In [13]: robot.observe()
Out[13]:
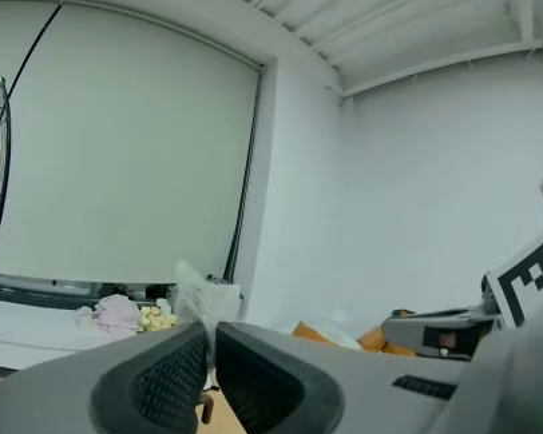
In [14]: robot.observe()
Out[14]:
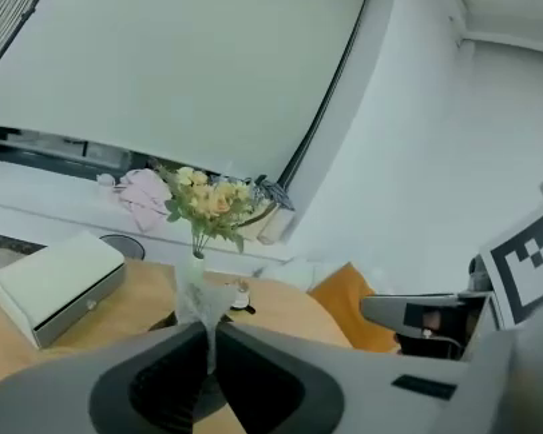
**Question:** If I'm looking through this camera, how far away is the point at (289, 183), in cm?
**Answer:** 124.9 cm.

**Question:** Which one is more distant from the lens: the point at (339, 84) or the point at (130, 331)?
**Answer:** The point at (339, 84).

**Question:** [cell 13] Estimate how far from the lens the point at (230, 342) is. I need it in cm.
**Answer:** 8.7 cm.

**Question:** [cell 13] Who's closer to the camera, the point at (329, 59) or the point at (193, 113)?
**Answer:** The point at (193, 113).

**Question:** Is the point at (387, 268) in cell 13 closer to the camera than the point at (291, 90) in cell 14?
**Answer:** No.

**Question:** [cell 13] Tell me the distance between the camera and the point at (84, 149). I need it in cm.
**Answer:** 69.6 cm.

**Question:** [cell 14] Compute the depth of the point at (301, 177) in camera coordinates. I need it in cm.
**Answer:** 118.9 cm.

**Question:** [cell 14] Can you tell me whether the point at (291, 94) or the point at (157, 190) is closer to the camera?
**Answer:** The point at (157, 190).

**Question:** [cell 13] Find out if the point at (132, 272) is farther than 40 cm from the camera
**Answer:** Yes.

